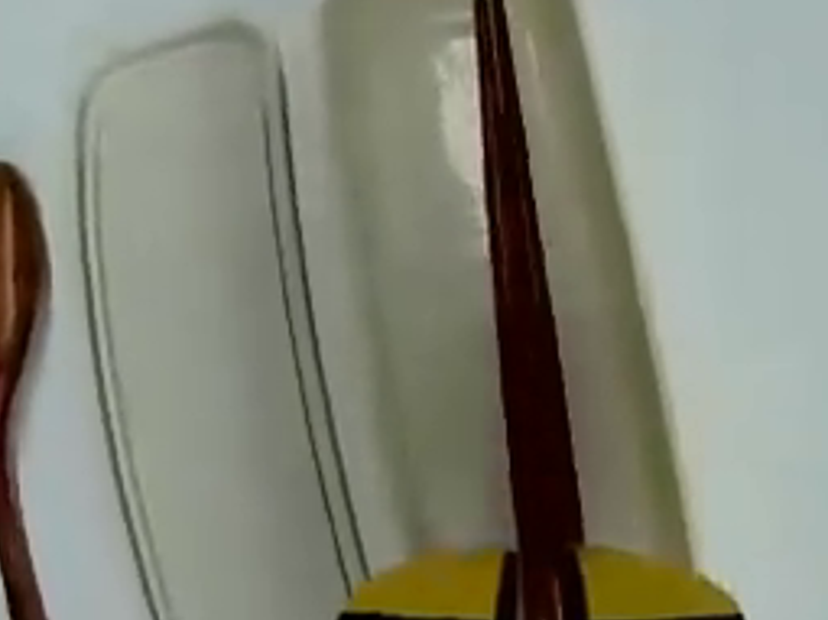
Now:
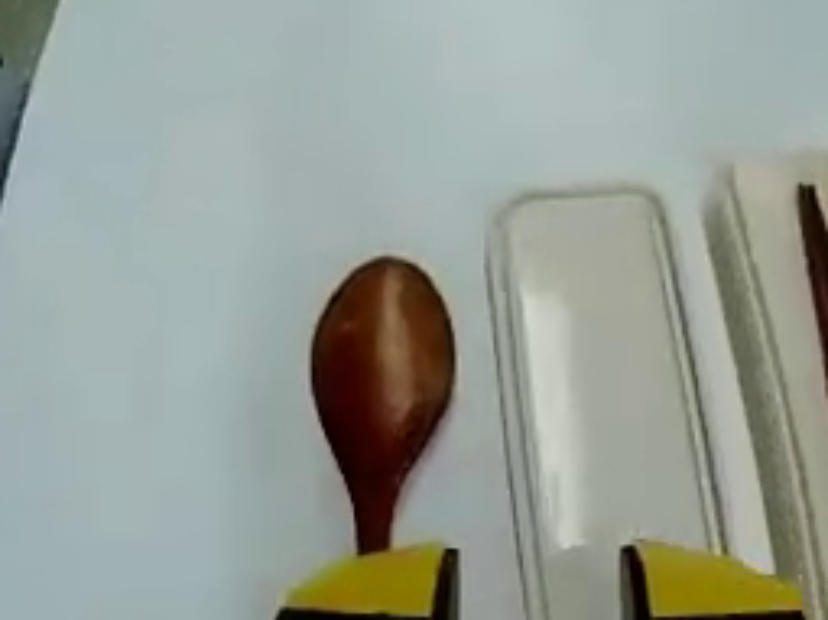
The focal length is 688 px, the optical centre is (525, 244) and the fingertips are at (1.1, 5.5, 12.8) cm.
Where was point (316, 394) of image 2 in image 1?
out of view
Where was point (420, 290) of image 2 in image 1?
[14, 200]
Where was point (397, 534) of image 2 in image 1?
[20, 472]
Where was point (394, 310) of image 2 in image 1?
out of view
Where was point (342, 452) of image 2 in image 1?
out of view
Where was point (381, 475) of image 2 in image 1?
out of view
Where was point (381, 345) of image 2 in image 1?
out of view
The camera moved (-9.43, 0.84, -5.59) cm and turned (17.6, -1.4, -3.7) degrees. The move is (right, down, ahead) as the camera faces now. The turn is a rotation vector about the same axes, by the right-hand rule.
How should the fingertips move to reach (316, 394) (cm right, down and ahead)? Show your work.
Same point in image 1: out of view, so can't triangulate
Depth ~ 17.9 cm
Right of the camera ~ -5.7 cm
Down from the camera ~ 4.1 cm
From the fingertips = (right, down, depth) - fingertips = (-5.7, 4.1, 17.9) - (1.1, 5.5, 12.8) = (-6.8, -1.4, 5.1) cm
Would closing now pinch that exact spot? no
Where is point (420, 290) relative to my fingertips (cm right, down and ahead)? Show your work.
Same point in image 1: (14, 200)
Lens distortion: too large to triangulate
Depth ~ 19.1 cm
Right of the camera = (x - centre x) * depth / focal length = (420 - 525) * 19.1 / 688 = -2.9 cm
Down from the camera = (y - centre y) * depth / focal length = (290 - 244) * 19.1 / 688 = 1.3 cm
From the fingertips = (right, down, depth) - fingertips = (-2.9, 1.3, 19.1) - (1.1, 5.5, 12.8) = (-4.0, -4.2, 6.3) cm
Would closing now pinch that exact spot? no
